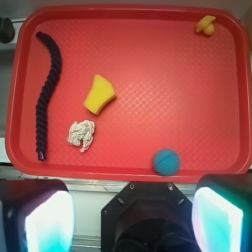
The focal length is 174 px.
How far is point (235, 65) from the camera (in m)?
0.325
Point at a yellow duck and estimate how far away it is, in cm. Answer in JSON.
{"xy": [206, 25], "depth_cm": 31.7}
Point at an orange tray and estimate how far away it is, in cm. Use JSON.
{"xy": [186, 105], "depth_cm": 31.8}
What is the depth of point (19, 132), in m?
0.315
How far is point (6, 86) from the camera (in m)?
0.332
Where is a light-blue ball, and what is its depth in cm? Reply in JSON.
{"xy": [167, 161], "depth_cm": 29.0}
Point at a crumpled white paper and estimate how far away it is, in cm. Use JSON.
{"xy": [82, 134], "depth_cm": 30.2}
